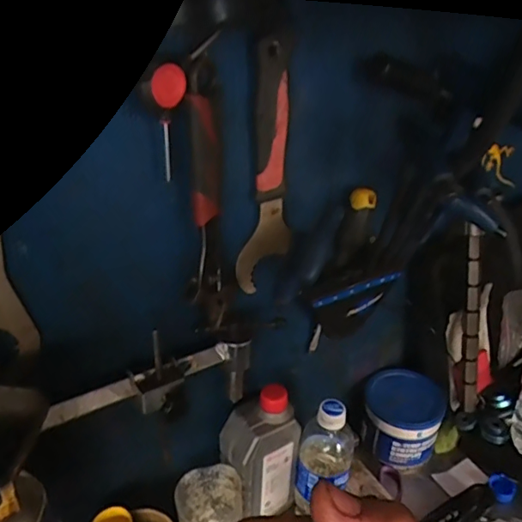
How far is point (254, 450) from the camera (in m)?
0.572
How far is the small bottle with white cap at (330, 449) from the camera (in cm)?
61.1
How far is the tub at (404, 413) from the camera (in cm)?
70.9
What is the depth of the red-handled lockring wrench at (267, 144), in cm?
48.9
